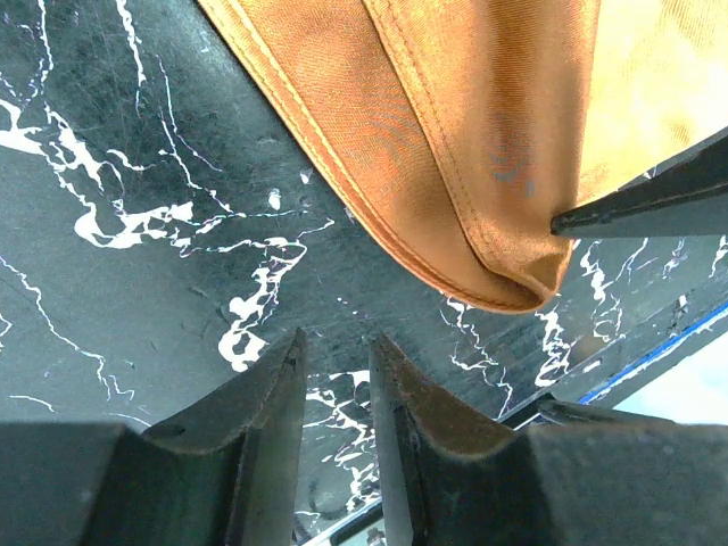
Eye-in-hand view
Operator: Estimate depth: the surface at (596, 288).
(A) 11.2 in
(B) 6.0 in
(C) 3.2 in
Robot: (A) 11.2 in
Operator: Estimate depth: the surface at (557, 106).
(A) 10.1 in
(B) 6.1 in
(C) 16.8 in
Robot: (B) 6.1 in
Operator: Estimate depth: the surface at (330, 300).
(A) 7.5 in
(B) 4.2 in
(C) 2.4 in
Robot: (A) 7.5 in
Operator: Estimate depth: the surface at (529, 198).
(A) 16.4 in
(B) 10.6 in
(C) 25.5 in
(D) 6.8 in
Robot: (D) 6.8 in
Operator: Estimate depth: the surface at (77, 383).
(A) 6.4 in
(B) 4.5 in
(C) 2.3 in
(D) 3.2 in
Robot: (A) 6.4 in
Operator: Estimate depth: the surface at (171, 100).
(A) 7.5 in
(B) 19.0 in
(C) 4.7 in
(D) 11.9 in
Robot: (C) 4.7 in
